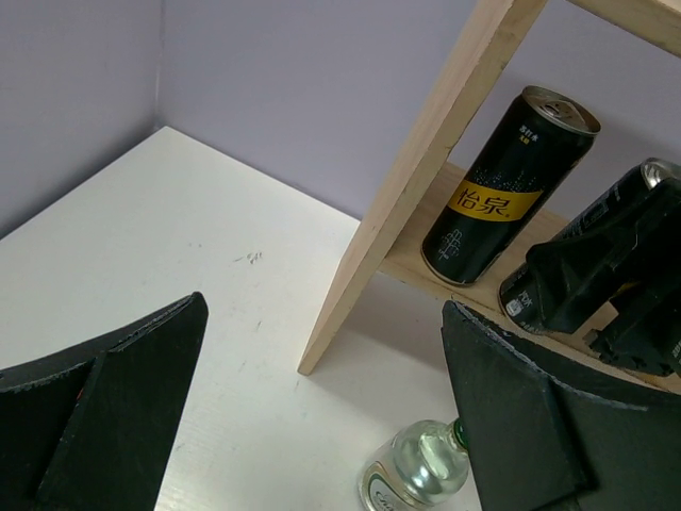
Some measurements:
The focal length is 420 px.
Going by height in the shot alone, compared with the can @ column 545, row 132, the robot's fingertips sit lower.
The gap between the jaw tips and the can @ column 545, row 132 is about 180 millimeters.
